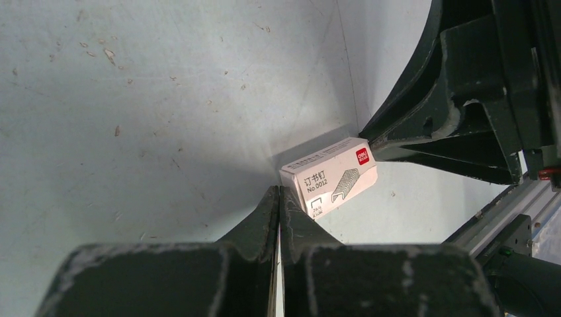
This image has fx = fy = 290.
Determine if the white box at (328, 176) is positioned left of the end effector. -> No.
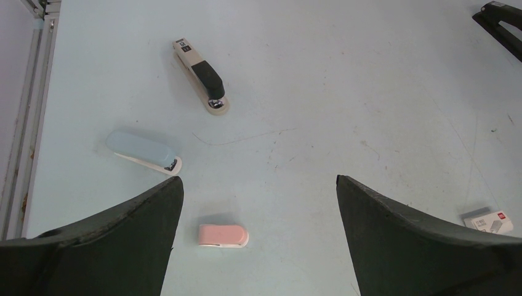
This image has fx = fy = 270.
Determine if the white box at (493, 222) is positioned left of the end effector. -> No.
